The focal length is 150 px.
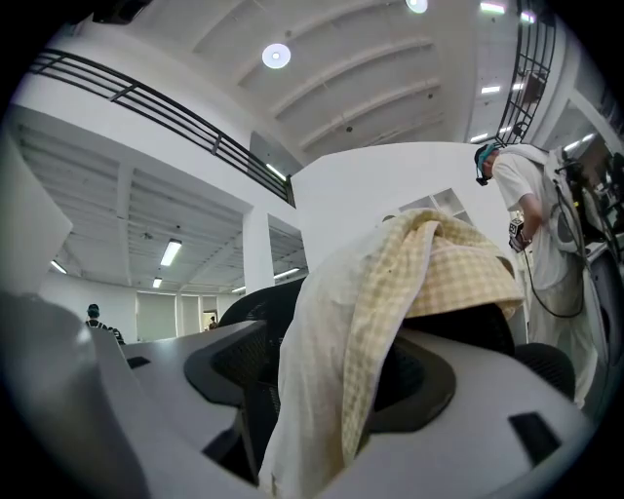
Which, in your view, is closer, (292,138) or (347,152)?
(347,152)

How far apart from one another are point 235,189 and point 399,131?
603.9cm

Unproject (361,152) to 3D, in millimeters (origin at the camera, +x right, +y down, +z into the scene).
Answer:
(819, -1685, 2201)

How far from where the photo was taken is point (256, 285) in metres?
1.331

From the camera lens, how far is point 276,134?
322.4 centimetres

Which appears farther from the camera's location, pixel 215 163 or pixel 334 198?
pixel 334 198

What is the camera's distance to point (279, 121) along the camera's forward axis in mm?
3554

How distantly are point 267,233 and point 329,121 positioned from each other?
462.1 cm

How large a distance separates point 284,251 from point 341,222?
1.983m

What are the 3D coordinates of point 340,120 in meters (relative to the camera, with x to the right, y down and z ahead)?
(0.863, -4.138, 3.752)

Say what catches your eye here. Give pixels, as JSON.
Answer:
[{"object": "clothing", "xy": [390, 291]}, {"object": "balcony railing", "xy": [146, 102]}]

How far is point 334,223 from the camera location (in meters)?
2.139

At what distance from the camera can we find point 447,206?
4.539 feet

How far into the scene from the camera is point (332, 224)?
84.64 inches

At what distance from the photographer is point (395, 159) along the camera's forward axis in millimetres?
1881

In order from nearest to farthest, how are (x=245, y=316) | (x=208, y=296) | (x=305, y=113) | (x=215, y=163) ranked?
(x=245, y=316), (x=215, y=163), (x=305, y=113), (x=208, y=296)

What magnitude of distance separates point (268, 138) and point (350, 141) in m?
3.114

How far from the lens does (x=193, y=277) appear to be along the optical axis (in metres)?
3.509
